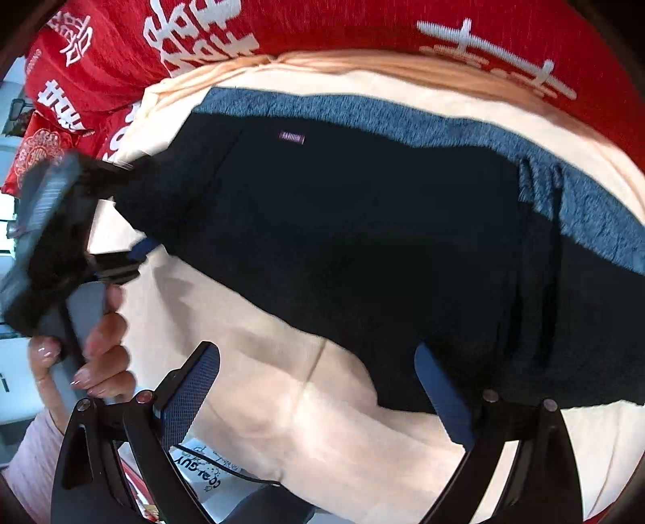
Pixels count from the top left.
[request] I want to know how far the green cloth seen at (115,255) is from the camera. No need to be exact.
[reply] I don't see a green cloth.
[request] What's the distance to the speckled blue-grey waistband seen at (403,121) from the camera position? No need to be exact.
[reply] 16 cm
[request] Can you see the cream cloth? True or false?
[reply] true
